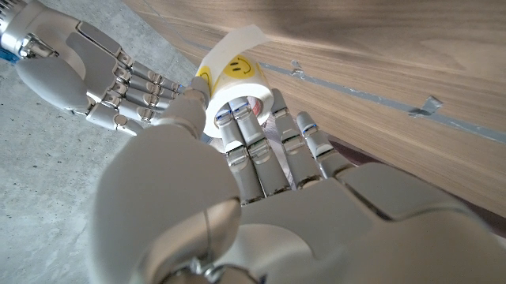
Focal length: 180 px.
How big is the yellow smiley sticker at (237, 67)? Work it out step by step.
True size ≈ 1.9 cm
Edges: (230, 61), (247, 77)
Size in pixels = sqrt((247 - 230)^2 + (77 - 61)^2) = 23 px
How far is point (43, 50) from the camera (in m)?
0.189
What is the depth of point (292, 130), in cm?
12.9
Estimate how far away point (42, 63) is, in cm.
18.2
